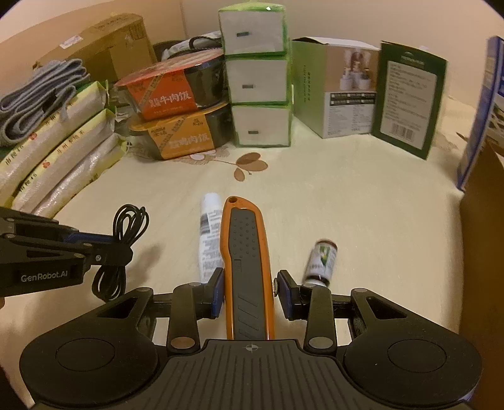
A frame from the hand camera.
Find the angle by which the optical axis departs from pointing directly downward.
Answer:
~48 deg
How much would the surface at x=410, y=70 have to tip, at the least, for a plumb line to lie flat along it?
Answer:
~1 deg
